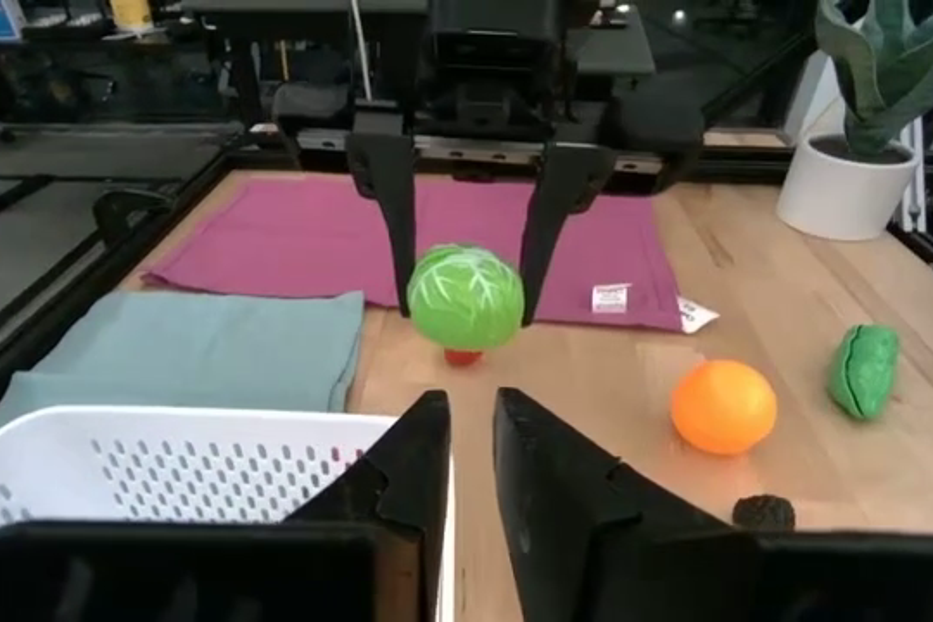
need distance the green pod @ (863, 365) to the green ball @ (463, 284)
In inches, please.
11.7 in.

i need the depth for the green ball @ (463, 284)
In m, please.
0.222 m.

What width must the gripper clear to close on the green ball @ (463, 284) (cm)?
4.7 cm.

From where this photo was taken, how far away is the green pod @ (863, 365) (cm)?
35.1 cm.

